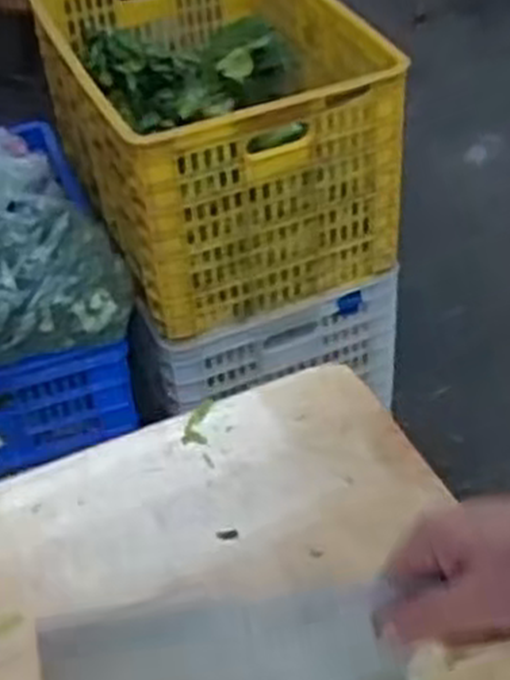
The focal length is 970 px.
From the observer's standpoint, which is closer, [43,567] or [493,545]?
[493,545]

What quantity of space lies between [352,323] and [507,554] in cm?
104.7

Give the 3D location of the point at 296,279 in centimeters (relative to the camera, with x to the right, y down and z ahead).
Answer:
(6.3, -9.2, 146.4)

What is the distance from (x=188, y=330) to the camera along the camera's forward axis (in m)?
1.44

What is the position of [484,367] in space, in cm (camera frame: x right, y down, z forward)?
(42.2, 4.8, 180.5)

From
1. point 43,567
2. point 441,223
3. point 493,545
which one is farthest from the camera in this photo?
point 441,223

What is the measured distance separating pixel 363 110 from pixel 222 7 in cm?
57.6

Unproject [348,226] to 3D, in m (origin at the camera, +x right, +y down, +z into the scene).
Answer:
(0.139, -0.169, 1.438)

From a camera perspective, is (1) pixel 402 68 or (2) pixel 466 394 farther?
(2) pixel 466 394

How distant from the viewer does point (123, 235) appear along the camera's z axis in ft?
4.90

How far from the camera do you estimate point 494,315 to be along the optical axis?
6.289 ft

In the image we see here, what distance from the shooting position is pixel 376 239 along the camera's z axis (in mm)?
1483

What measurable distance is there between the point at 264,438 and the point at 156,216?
0.55 metres

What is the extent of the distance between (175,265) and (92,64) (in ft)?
1.35

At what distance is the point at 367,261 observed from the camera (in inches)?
59.02

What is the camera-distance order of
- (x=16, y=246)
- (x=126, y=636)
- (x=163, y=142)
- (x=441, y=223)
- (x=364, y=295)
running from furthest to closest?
(x=441, y=223), (x=364, y=295), (x=16, y=246), (x=163, y=142), (x=126, y=636)

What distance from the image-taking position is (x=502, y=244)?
2.15 metres

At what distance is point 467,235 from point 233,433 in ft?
4.75

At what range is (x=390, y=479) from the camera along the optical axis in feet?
2.46

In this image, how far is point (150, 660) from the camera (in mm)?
582

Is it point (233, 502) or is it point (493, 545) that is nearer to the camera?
point (493, 545)

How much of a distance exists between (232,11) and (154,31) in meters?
0.15

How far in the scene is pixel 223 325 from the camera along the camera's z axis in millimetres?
1456
